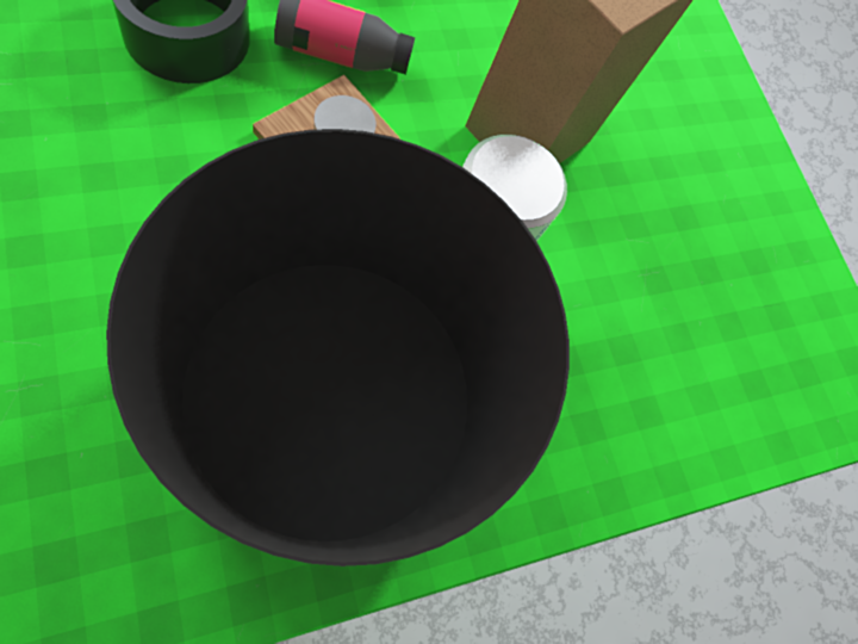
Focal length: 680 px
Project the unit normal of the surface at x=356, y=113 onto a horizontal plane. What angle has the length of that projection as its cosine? 90°.
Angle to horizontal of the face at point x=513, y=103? 90°.
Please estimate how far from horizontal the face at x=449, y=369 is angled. 0°.
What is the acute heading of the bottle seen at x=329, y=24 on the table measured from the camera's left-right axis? 10°.
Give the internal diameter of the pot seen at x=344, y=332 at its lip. 0.220 metres.
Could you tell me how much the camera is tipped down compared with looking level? 66°.
